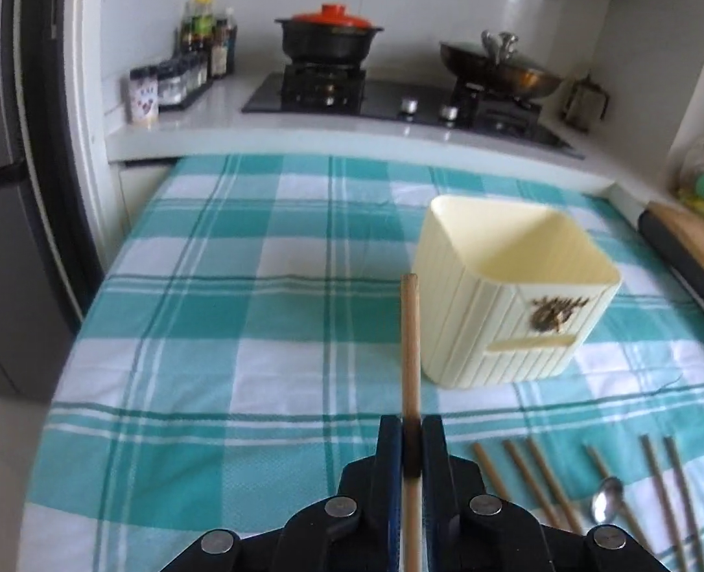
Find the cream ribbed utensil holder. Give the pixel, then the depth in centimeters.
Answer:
(507, 291), 26.6 centimeters

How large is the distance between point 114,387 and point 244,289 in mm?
170

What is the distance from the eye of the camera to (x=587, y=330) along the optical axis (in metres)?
0.317

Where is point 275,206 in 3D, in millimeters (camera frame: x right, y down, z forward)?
(-110, -113, 553)

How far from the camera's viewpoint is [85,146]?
0.553 m

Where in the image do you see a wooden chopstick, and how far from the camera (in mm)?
(410, 343), 142 mm

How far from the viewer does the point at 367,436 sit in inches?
11.76

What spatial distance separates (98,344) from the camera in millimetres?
337

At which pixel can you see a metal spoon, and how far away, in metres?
(606, 499), 0.241 metres

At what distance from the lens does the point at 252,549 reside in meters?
0.061

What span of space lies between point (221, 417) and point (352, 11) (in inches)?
44.67

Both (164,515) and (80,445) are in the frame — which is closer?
(164,515)

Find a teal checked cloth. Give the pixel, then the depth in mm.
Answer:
[216, 298], 401 mm

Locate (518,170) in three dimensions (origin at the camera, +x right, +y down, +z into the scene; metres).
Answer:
(0.315, -0.232, 0.711)

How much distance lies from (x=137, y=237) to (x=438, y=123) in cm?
60.3

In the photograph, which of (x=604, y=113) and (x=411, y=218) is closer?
(x=411, y=218)

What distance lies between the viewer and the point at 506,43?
2.657 ft

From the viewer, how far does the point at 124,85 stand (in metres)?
0.624

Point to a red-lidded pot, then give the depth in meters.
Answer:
(329, 28), 0.725 meters

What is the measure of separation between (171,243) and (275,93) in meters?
0.513

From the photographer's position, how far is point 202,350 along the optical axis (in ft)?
1.142

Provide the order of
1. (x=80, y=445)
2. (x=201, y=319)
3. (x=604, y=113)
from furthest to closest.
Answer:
(x=604, y=113) → (x=201, y=319) → (x=80, y=445)
